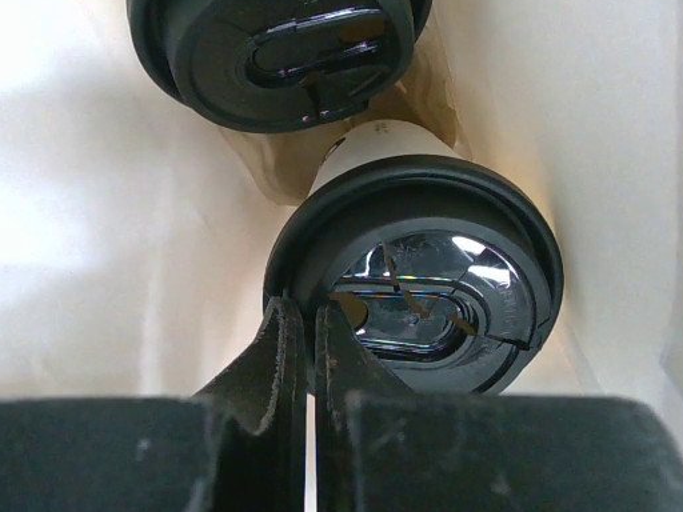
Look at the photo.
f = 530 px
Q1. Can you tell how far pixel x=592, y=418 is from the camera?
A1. 35 mm

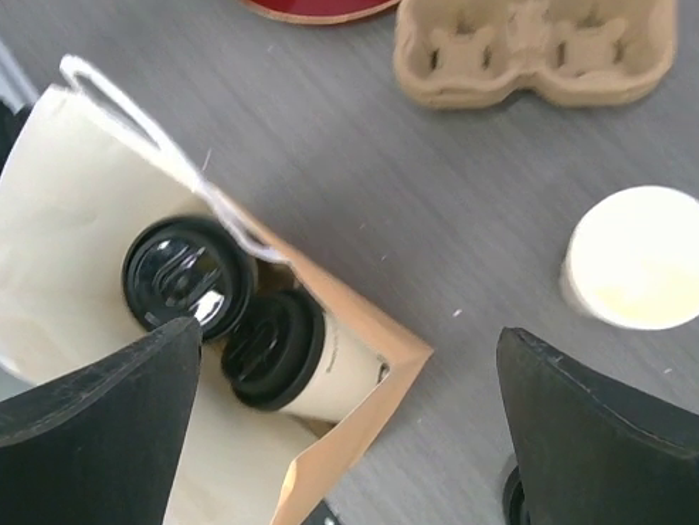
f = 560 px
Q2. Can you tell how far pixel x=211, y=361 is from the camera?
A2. 403 mm

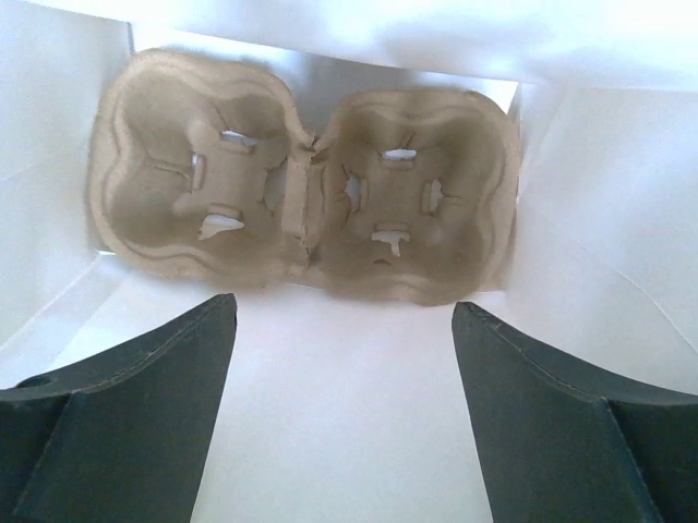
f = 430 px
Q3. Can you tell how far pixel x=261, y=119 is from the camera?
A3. 240 mm

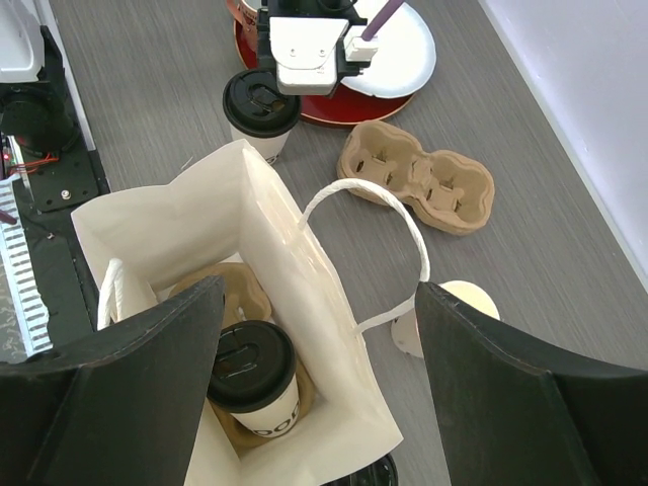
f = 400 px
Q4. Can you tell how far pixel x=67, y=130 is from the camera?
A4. 462 mm

